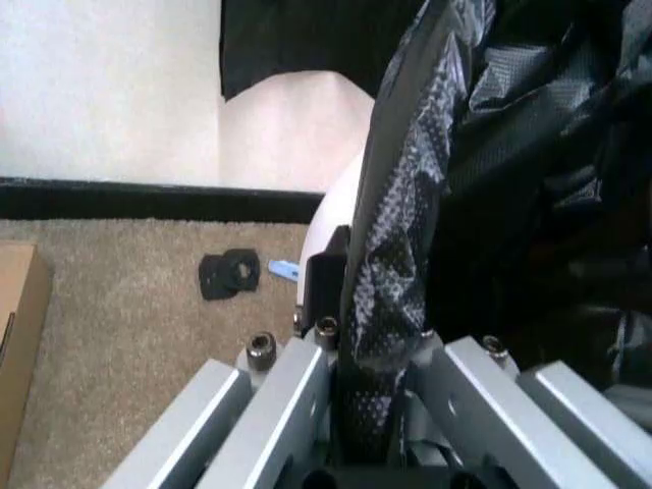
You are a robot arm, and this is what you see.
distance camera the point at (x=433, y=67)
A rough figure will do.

8 centimeters

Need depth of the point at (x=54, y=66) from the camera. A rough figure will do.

35 centimeters

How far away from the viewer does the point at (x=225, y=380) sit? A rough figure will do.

8 centimeters

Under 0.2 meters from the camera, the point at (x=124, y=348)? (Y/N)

N

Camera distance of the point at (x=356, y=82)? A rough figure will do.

44 centimeters

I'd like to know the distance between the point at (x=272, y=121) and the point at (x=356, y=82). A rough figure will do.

12 centimeters

